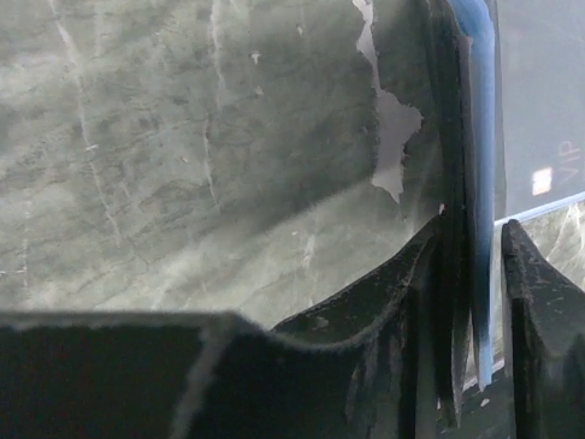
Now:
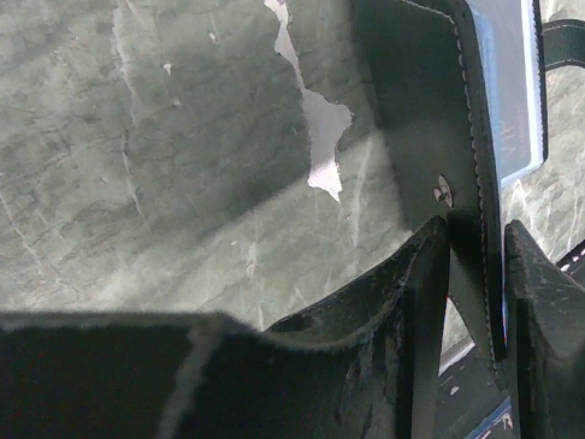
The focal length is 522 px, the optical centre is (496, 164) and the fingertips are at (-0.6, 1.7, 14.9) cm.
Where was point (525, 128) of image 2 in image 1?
out of view
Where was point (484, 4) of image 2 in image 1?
[567, 20]
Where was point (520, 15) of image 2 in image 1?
out of view
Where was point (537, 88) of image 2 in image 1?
out of view
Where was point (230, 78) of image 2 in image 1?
[311, 73]
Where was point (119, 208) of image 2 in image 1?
[194, 189]
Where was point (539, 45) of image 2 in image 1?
out of view
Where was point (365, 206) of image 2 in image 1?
[422, 209]
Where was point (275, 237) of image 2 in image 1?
[333, 232]
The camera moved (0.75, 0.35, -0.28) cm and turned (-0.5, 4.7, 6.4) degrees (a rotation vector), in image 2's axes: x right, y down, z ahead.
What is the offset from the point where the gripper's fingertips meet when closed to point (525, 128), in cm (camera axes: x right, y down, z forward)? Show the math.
Same point in image 1: out of view, so can't triangulate
Depth by eye ≈ 22.3 cm
Right of the camera = (x - centre x) × depth / focal length = (525 - 496) × 22.3 / 522 = 1.2 cm
Down from the camera = (y - centre y) × depth / focal length = (128 - 164) × 22.3 / 522 = -1.5 cm
Offset = (right, down, depth) - fingertips = (1.2, -1.5, 22.3) - (-0.6, 1.7, 14.9) = (1.8, -3.2, 7.4) cm
Between the fingers? no
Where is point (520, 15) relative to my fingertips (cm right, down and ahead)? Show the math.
Same point in image 1: out of view, so can't triangulate
Depth by eye ≈ 20.1 cm
Right of the camera = (x - centre x) × depth / focal length = (520 - 496) × 20.1 / 522 = 0.9 cm
Down from the camera = (y - centre y) × depth / focal length = (15 - 164) × 20.1 / 522 = -5.7 cm
Offset = (right, down, depth) - fingertips = (0.9, -5.7, 20.1) - (-0.6, 1.7, 14.9) = (1.5, -7.4, 5.2) cm
Between the fingers? no
